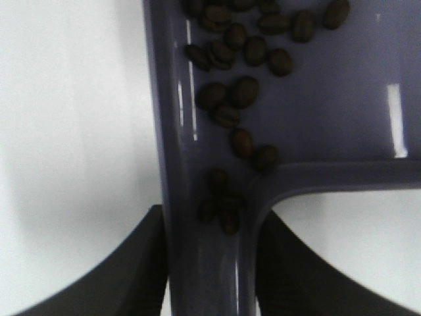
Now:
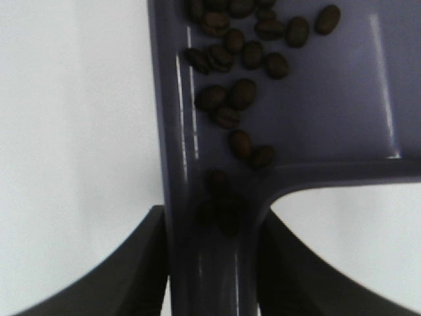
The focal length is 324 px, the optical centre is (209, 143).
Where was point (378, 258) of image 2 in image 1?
out of view
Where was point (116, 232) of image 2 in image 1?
[95, 243]
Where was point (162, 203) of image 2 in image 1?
[161, 202]
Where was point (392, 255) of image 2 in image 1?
out of view
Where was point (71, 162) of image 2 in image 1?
[19, 141]
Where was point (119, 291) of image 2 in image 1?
on the gripper
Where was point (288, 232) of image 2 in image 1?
on the gripper
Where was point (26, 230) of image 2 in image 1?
out of view
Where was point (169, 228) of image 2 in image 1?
on the gripper
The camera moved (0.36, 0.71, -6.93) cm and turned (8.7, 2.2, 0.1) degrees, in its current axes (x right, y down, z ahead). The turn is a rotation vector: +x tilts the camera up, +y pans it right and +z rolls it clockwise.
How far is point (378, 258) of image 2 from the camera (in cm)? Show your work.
Same point in image 1: out of view, so can't triangulate
Depth: about 19.9 cm
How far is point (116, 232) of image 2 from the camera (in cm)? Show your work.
Same point in image 1: (95, 243)
Lens distortion: small
With the camera's turn undone = (95, 243) rotated by (-8.7, -2.2, -0.1) degrees = (73, 302)
Shift in y = 302 - 232 = 70 px
Pixels from centre = 302 - 143 = 159 px
Depth = (focal length * move down - pixels from centre * move ahead) / shift = (324 * 0.71 - 159 * (-6.93)) / 70 = (230.04 - (-1101.87)) / 70 = 1331.91 / 70 = 19.0 cm
